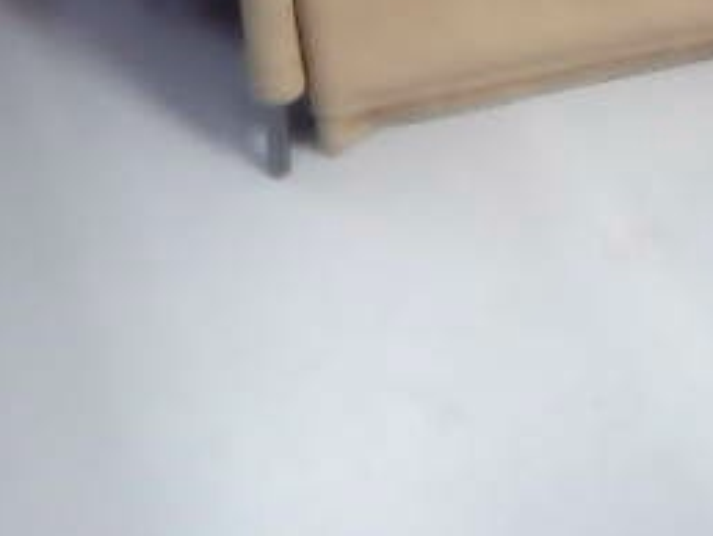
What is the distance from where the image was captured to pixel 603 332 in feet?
0.860

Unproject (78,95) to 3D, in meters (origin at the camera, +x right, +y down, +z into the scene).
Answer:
(-0.063, -0.039, 0.285)

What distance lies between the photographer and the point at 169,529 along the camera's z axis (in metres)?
0.212

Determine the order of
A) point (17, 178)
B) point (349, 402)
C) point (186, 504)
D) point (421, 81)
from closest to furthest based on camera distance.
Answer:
point (186, 504)
point (349, 402)
point (17, 178)
point (421, 81)

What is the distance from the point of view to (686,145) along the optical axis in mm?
313

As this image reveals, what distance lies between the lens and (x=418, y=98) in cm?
29.6

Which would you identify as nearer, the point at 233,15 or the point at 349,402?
the point at 349,402

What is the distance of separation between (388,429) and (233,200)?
6.6 cm

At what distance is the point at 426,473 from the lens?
0.229 metres

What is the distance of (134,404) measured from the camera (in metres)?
0.229

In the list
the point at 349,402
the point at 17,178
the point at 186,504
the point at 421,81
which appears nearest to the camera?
the point at 186,504

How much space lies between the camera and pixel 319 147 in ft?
0.942

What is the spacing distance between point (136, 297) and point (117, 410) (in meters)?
0.028

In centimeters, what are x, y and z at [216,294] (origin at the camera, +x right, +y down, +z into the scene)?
(-2.8, 0.5, 25.1)

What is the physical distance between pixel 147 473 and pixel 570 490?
0.078 metres

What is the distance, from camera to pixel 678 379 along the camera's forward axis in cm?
25.6

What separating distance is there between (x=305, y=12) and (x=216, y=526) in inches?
4.58

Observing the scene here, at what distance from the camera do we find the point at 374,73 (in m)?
0.285

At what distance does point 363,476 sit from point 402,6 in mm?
112

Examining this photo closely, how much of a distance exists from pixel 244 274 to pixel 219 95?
5.8 centimetres

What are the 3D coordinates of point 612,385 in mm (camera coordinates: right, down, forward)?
(52, 24, 252)

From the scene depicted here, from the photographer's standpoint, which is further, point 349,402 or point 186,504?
point 349,402

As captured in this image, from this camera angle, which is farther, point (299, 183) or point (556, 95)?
point (556, 95)
